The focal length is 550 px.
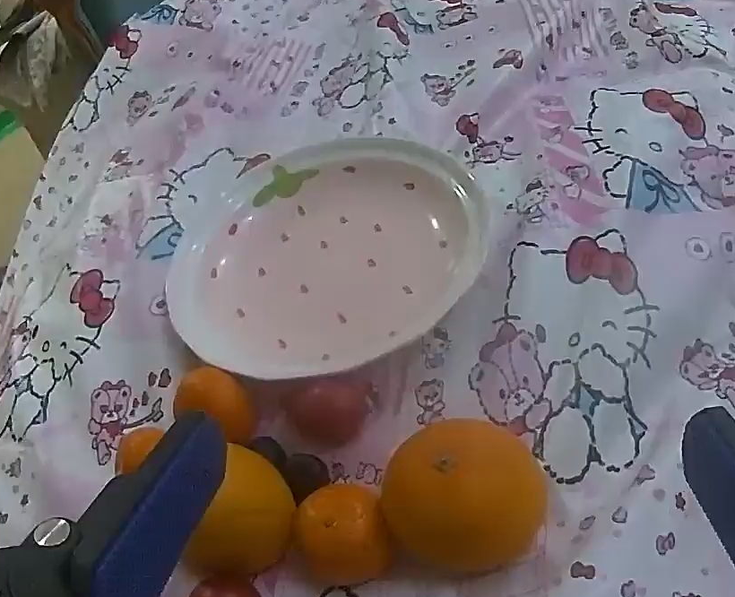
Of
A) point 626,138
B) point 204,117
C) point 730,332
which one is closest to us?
point 730,332

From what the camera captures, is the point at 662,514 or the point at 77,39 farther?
the point at 77,39

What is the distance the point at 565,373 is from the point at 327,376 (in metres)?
0.111

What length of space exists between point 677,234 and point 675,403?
0.106 metres

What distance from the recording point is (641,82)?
0.363 metres

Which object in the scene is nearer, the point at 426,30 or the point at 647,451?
the point at 647,451

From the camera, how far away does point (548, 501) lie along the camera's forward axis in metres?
0.208

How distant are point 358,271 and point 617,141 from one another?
18.8 centimetres

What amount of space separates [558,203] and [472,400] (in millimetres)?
134

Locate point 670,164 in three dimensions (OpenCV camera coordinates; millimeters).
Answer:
(191, -85, 307)

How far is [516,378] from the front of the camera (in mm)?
251

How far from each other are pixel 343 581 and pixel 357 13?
1.764ft

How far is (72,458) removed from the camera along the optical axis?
0.888 feet

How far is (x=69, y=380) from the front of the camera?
0.306 metres

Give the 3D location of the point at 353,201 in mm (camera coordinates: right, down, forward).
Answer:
(-10, -66, 377)

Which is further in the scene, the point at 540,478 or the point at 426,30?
the point at 426,30

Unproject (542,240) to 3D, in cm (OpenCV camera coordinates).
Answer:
(9.7, -3.2, 29.4)

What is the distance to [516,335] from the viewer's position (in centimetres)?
26.4

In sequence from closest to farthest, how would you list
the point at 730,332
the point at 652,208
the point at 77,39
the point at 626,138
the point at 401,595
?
the point at 401,595 → the point at 730,332 → the point at 652,208 → the point at 626,138 → the point at 77,39

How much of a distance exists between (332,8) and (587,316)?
496mm

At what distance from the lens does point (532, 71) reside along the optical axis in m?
0.416

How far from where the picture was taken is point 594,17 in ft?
1.481

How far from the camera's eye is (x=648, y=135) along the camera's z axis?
12.59 inches
